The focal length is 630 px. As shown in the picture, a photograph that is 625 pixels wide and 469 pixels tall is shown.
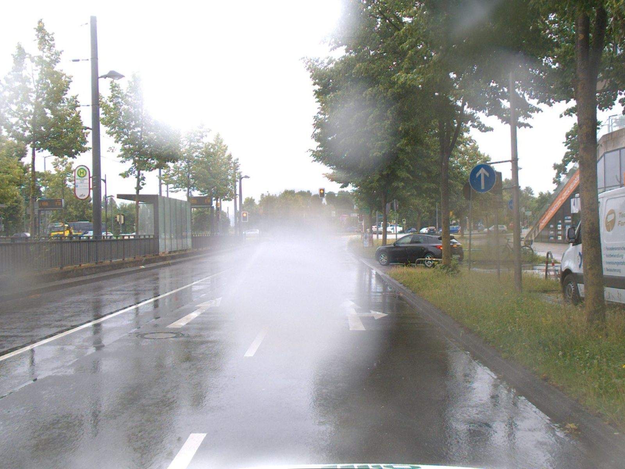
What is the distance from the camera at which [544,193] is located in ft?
42.1

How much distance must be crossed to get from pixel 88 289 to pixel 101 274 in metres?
3.36

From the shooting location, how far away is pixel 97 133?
2310 centimetres

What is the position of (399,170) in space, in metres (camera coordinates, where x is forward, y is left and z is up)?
(35.81, -4.98, 3.47)

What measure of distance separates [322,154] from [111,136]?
42.5ft

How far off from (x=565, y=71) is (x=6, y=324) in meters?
13.3

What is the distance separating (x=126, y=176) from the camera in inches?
1136

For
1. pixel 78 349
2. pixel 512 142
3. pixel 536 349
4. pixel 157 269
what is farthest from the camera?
pixel 157 269

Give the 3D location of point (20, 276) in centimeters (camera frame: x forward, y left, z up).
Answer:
(1616, 734, -102)

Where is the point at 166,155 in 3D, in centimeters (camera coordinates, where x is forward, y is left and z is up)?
(2715, 622, 321)

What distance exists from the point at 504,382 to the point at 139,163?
74.7 ft

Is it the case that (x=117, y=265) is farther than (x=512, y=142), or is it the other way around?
(x=117, y=265)

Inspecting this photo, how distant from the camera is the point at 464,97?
1420cm

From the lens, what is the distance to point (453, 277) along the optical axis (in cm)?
1535

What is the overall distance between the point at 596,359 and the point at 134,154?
2394 cm

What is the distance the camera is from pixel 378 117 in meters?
16.4

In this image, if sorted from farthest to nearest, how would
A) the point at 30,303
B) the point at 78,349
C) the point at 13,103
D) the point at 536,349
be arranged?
the point at 78,349 → the point at 13,103 → the point at 30,303 → the point at 536,349

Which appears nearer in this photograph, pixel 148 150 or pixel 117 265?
pixel 117 265

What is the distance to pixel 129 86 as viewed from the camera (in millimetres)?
27785

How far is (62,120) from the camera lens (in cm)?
1865

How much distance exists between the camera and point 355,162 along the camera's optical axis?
123ft

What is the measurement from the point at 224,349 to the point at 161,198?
22362mm

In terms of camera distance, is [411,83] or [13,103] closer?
[411,83]
